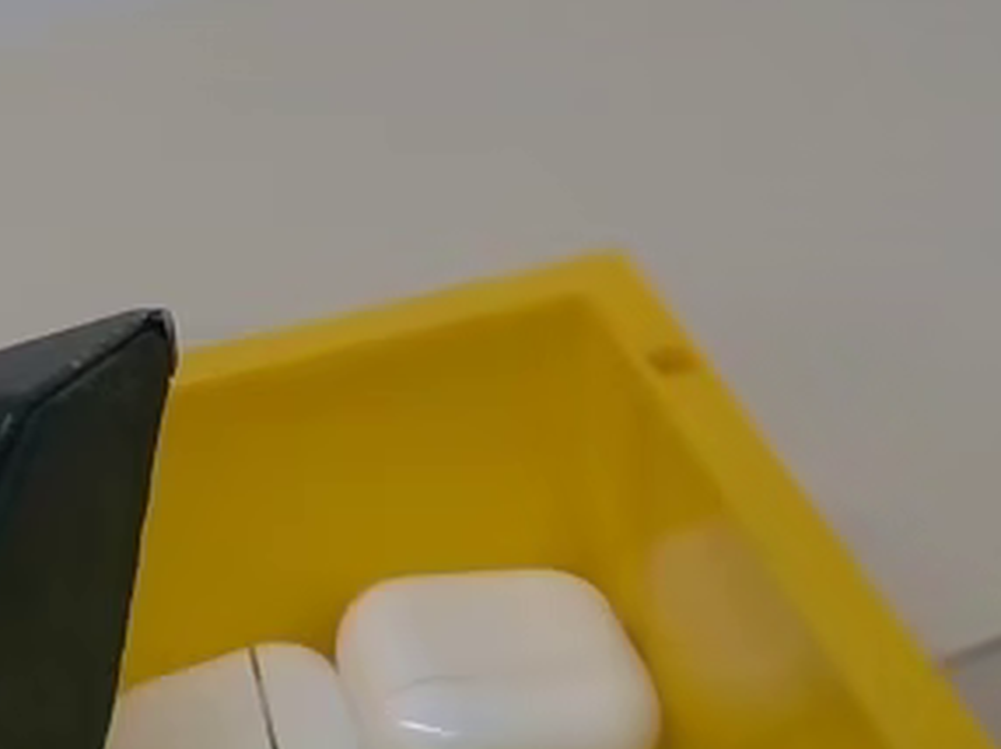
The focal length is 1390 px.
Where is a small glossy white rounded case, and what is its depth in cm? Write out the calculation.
Location: (495, 687)
Edges: (350, 706), (645, 667)
Apparent size = √((645 - 350)² + (706 - 667)²) = 298 px
Real size ≈ 4.6 cm
Distance from the camera = focal length × real size / apparent size = 1390 × 4.6 / 298 = 21.5 cm
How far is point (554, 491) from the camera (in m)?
0.235
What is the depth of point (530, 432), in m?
0.230
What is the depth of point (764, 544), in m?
0.174
